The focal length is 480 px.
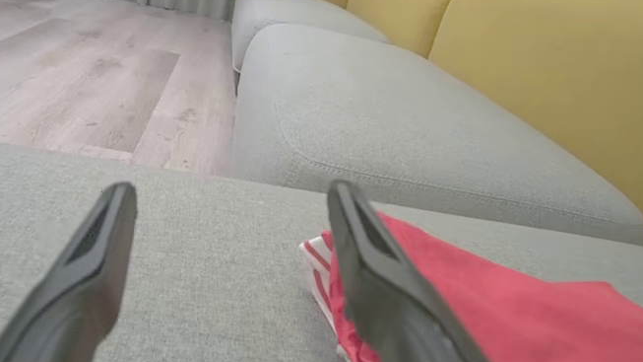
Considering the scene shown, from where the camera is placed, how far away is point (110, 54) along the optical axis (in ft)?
6.315

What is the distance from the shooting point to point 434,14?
1.697 meters

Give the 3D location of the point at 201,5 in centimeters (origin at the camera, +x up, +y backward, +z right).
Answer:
(129.4, -339.1, -87.6)

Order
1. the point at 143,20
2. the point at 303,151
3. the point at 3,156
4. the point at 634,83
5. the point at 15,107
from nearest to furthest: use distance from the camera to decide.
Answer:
the point at 3,156
the point at 303,151
the point at 634,83
the point at 15,107
the point at 143,20

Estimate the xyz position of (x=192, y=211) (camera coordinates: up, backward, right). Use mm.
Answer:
(-22, -342, -94)

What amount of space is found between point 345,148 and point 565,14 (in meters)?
0.735

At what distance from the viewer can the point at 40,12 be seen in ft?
7.547

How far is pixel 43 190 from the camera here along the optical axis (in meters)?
0.315

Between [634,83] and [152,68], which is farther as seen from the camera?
[152,68]

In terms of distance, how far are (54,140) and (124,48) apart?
1.091m

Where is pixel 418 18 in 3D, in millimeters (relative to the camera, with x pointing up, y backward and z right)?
(573, -1754, 334)

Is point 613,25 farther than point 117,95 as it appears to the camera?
No

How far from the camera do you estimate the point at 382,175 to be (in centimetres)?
62.5

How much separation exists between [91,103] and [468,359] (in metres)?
1.552

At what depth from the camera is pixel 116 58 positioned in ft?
6.194

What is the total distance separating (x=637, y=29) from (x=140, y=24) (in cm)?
241.1

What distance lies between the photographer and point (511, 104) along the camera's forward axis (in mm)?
1204

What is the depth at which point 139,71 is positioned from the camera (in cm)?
181.7

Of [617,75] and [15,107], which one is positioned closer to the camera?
[617,75]

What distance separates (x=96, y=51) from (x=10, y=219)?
1917 mm

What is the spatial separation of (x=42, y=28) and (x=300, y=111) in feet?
6.420

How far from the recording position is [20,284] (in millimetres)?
226

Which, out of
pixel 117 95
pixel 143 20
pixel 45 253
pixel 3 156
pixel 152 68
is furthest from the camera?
pixel 143 20
